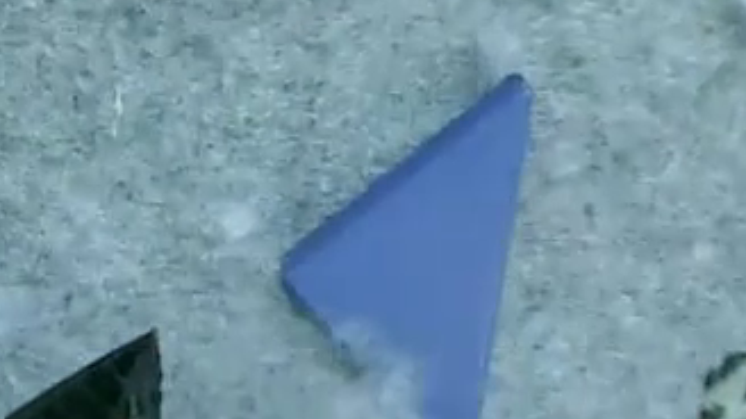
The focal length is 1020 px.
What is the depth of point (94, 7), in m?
0.151
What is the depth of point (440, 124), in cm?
15.8
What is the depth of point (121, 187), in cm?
16.1
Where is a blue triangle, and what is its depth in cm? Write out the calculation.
Pixel: (426, 258)
Endpoints: (309, 233), (506, 269)
Span in pixels = √((506 − 309)² + (269 − 233)²) = 200 px
Actual span ≈ 3.2 cm
Distance from the camera = focal length × actual span ÷ span in pixels = 1020 × 3.2 ÷ 200 = 16.3 cm
